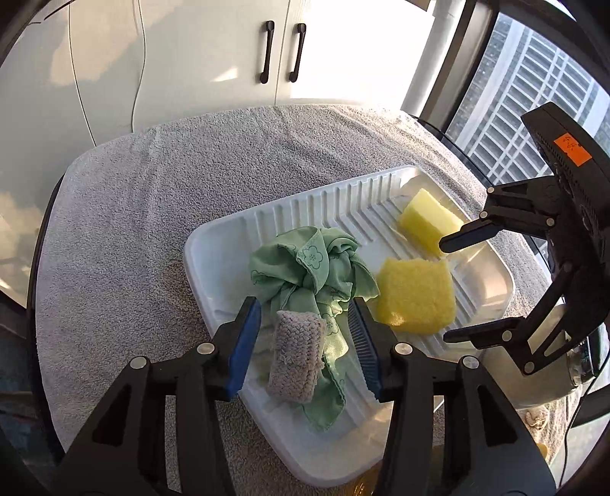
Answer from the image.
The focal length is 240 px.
what is distance of the spot at pixel <260, 94> to the camera
Answer: 39.4 centimetres
Of the spot at pixel <359, 169> and the spot at pixel <338, 240>, which sits deeper in the scene?
Answer: the spot at pixel <359, 169>
What's the distance to the spot at pixel <275, 152> from the camera position?
Answer: 27.1 centimetres
Calculate the distance from the spot at pixel <275, 152> to the spot at pixel <137, 350>.
Answer: 25.3 centimetres
The spot at pixel <193, 192> or the spot at pixel <477, 223>: which one is farther away from the camera?
Answer: the spot at pixel <193, 192>
Taking 20 centimetres as the threshold, is the spot at pixel <137, 350> beyond it from the camera?
Answer: no
Q: distance between the spot at pixel <359, 169> and the spot at pixel <193, 192>?
Answer: 19.5 centimetres
How far is the spot at pixel <338, 240> from the spot at pixel <260, 94>?
Answer: 39.4 centimetres
